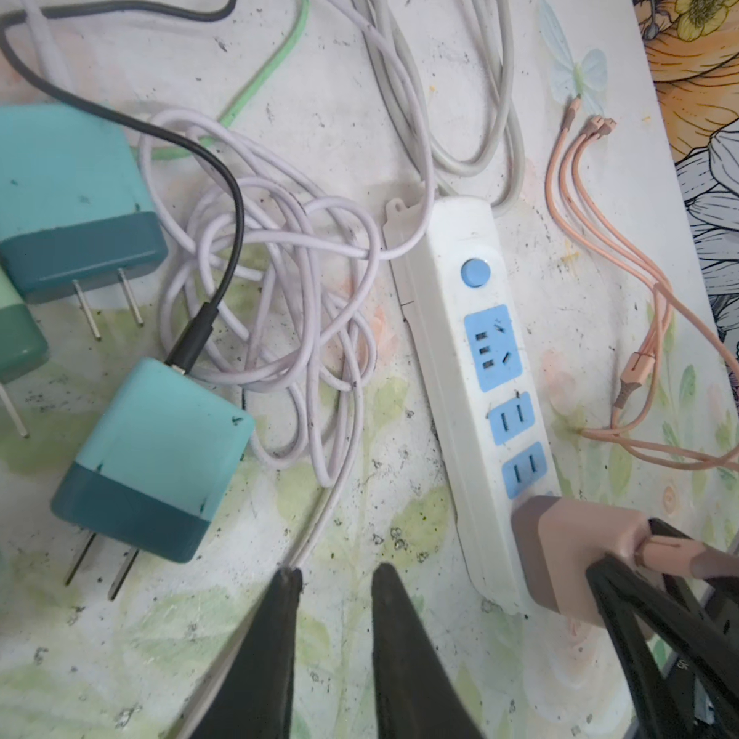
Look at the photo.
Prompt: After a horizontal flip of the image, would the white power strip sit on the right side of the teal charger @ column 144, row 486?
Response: no

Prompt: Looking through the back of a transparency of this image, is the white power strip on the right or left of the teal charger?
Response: left

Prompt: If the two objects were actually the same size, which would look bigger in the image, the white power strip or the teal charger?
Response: the teal charger

